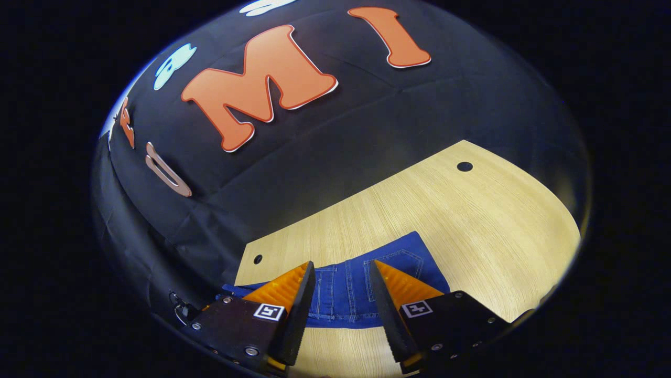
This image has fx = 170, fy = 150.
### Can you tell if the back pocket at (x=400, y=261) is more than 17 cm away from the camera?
yes

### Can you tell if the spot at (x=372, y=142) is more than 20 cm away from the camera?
yes

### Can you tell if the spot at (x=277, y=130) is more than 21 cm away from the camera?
yes

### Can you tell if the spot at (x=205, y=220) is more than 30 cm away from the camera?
yes

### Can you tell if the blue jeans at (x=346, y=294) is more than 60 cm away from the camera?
no

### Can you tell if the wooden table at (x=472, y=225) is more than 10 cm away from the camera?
yes

